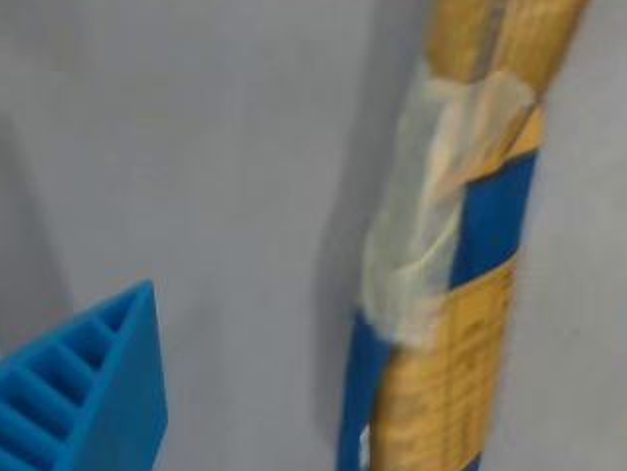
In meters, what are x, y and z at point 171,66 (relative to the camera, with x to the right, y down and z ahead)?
(-0.031, -0.037, 0.266)

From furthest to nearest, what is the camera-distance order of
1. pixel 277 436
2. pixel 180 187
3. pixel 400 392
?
pixel 277 436
pixel 180 187
pixel 400 392

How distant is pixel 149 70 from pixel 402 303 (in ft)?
0.253

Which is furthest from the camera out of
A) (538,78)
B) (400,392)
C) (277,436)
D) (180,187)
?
(277,436)

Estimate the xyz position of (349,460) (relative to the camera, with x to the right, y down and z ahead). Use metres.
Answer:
(0.008, 0.050, 0.265)

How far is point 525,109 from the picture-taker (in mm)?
236

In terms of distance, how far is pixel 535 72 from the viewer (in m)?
0.230

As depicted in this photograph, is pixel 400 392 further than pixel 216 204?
No

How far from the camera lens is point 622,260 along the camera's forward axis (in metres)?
0.277

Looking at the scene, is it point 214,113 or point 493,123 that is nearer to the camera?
point 493,123

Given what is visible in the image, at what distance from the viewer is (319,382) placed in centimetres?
29.3

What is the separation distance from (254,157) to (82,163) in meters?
0.039

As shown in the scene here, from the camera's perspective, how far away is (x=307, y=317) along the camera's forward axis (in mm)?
286

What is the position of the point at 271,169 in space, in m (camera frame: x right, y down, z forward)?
(-0.009, -0.015, 0.273)

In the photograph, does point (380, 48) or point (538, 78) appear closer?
point (538, 78)

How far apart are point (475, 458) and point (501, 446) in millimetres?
22

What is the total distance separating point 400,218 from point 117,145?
70 mm

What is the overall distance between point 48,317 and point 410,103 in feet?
0.347

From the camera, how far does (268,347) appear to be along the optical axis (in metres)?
0.290

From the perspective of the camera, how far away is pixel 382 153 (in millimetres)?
271

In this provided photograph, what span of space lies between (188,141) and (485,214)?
2.77 inches

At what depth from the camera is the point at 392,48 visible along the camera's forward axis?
26.2 cm

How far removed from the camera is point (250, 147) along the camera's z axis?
0.272 m
